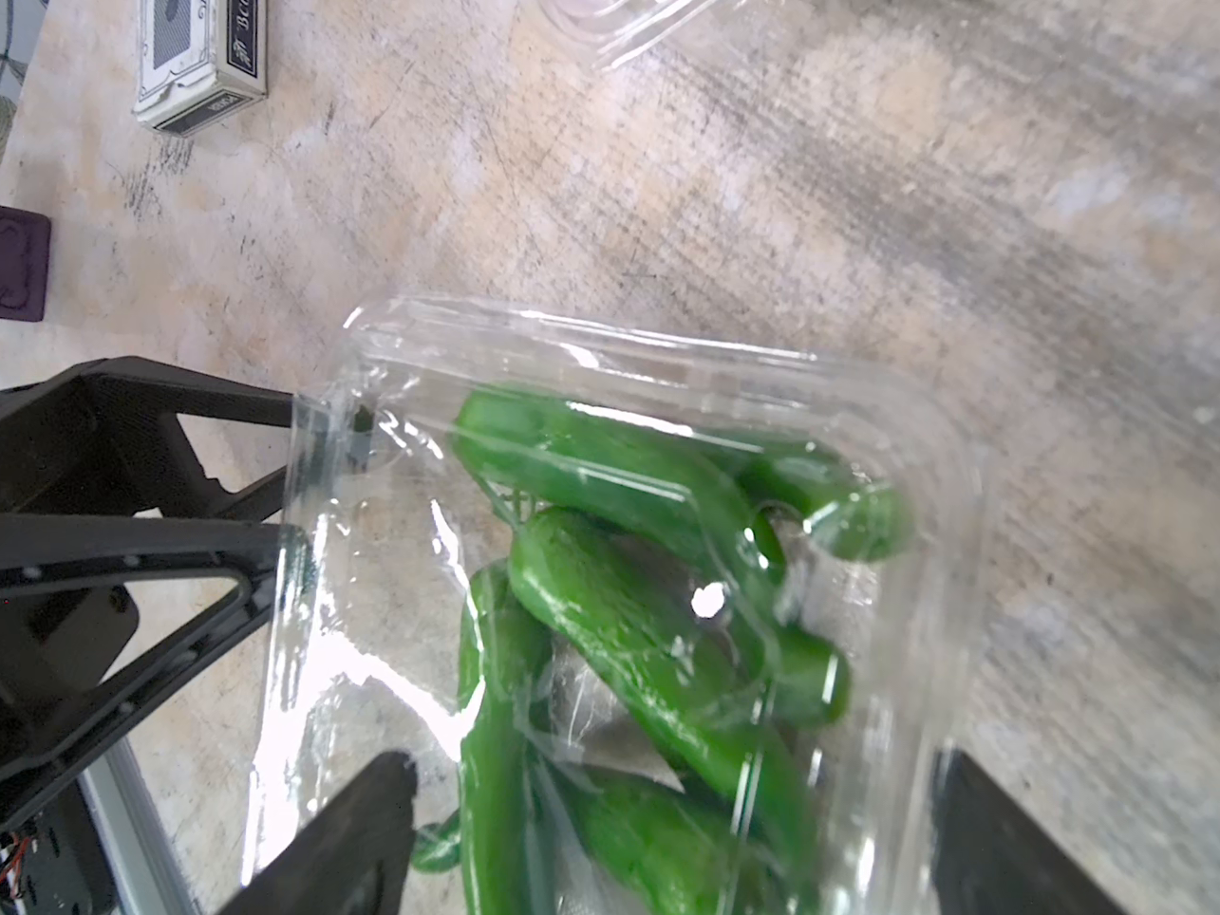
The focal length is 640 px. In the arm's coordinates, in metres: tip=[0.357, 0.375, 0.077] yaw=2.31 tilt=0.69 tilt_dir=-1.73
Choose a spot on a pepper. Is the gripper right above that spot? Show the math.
Pepper: pixel (653, 655)
Going straight down, the gripper lands at: (727, 744)
Offset right in the image ≈ -0.013 m
Offset up in the image ≈ 0.014 m
Image right, in the arm's axes = (cos(yaw), sin(yaw)) = (cos(2.31), sin(2.31)) = (-0.674, 0.739)
Image up, in the arm's axes = (-sin(yaw), cos(yaw)) = (-0.739, -0.674)
Move = offset right × image right + offset up × image up = -0.013 × (-0.674, 0.739) + 0.014 × (-0.739, -0.674) = (-0.002, -0.019) m
New position = tip + move = (0.357, 0.375) + (-0.002, -0.019) = (0.355, 0.356) m
Length of the move = √((-0.002)² + (-0.019)²) = 0.019 m
Lined up (within 0.02 m)? 0.019 < 0.02, so yes
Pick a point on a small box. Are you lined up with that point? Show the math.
Small box: pixel (216, 73)
Going straight down, the gripper lands at: (727, 744)
Offset right in the image ≈ -0.207 m
Offset up in the image ≈ 0.181 m
Image right, in the arm's axes = (cos(yaw), sin(yaw)) = (cos(2.31), sin(2.31)) = (-0.674, 0.739)
Image up, in the arm's axes = (-sin(yaw), cos(yaw)) = (-0.739, -0.674)
Move = offset right × image right + offset up × image up = -0.207 × (-0.674, 0.739) + 0.181 × (-0.739, -0.674) = (0.006, -0.275) m
New position = tip + move = (0.357, 0.375) + (0.006, -0.275) = (0.363, 0.100) m
Length of the move = √(0.006² + (-0.275)²) = 0.275 m
Lined up (within 0.02 m)? 0.275 ≥ 0.02, so no
